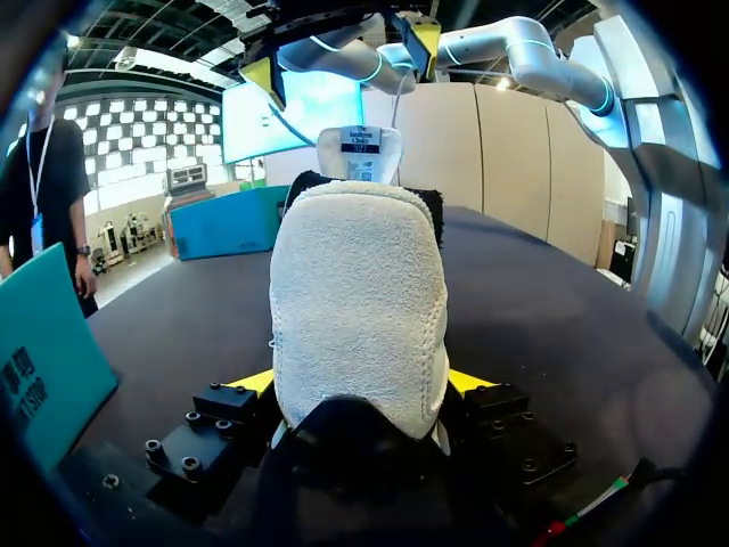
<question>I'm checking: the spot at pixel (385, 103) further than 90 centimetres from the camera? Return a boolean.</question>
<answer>true</answer>
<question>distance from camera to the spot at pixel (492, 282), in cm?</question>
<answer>approximately 28.0 centimetres</answer>
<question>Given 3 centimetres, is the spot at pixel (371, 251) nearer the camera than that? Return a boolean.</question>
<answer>false</answer>
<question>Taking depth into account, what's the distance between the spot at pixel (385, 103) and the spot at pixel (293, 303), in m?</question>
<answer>approximately 2.503 metres</answer>
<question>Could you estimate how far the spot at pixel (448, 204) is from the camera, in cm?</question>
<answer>approximately 214.3 centimetres</answer>
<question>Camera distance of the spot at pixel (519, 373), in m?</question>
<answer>approximately 0.138 metres</answer>
